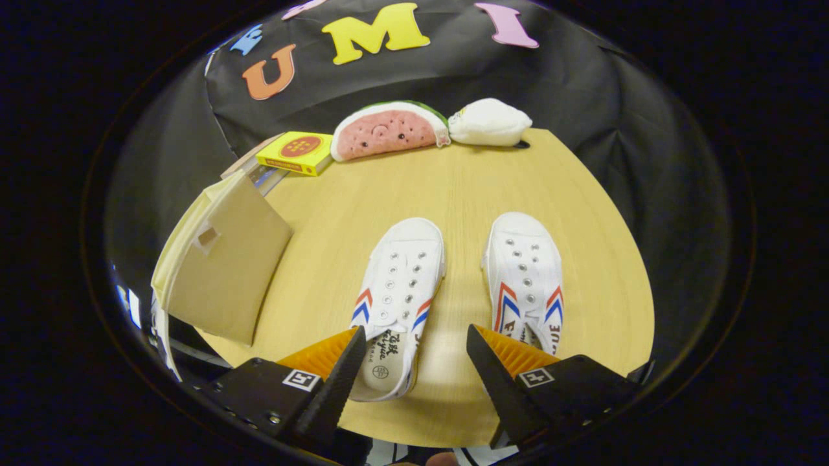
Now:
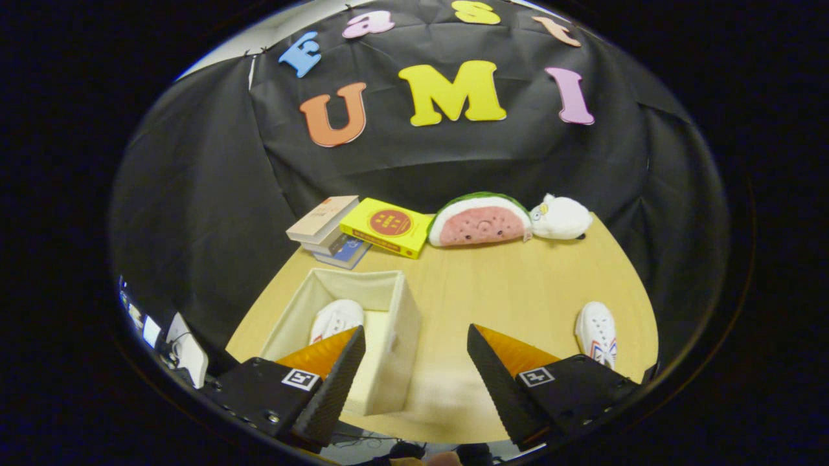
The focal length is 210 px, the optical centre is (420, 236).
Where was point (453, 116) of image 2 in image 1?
[374, 50]
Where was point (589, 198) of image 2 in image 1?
[547, 122]
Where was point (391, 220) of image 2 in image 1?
[301, 144]
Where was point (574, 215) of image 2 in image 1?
[500, 114]
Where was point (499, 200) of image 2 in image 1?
[401, 105]
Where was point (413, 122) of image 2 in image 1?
[335, 61]
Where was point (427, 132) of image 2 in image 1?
[349, 67]
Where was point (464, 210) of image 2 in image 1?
[358, 117]
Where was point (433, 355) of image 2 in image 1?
[285, 270]
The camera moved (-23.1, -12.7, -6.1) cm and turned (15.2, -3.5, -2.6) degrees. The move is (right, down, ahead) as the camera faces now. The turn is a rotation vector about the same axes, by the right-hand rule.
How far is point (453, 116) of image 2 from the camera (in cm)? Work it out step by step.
Same point in image 1: (374, 50)
Lens distortion: too large to triangulate
Depth by eye ≈ 65.8 cm
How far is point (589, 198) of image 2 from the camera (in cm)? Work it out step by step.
Same point in image 1: (547, 122)
Lens distortion: too large to triangulate
Depth by eye ≈ 70.3 cm
